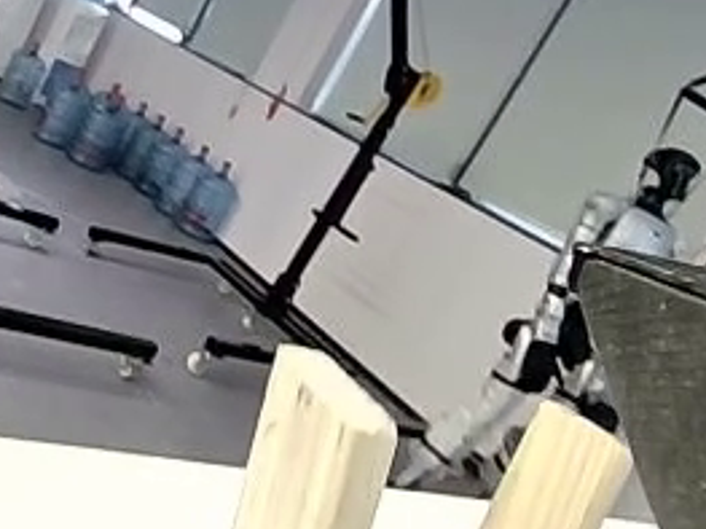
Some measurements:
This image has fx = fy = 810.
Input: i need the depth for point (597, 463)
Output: Roughly 12.5 in.
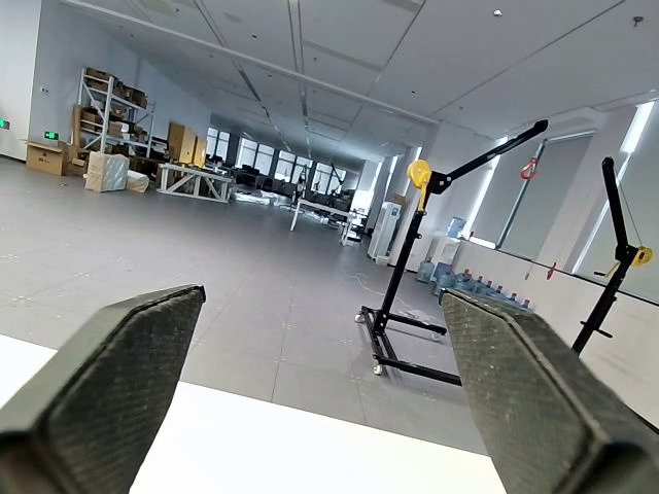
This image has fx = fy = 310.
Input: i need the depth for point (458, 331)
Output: Roughly 3.6 in.
